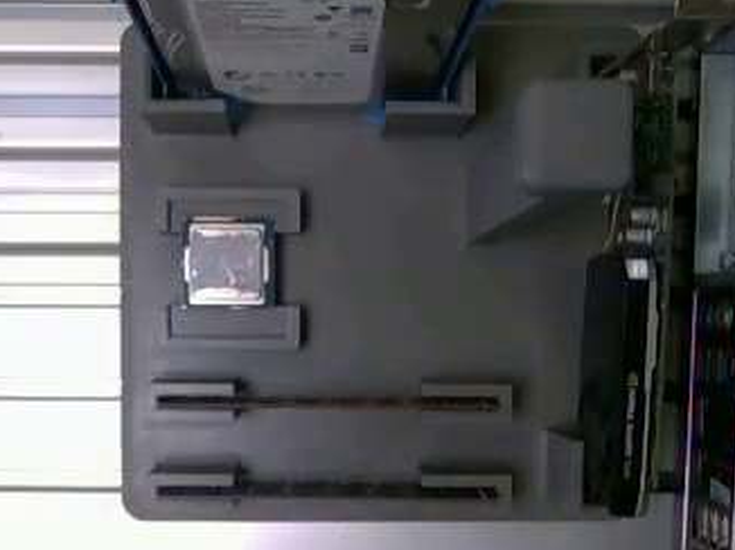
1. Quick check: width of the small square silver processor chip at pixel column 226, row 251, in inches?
about 1.4 inches
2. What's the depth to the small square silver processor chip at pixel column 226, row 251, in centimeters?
about 35.4 centimeters
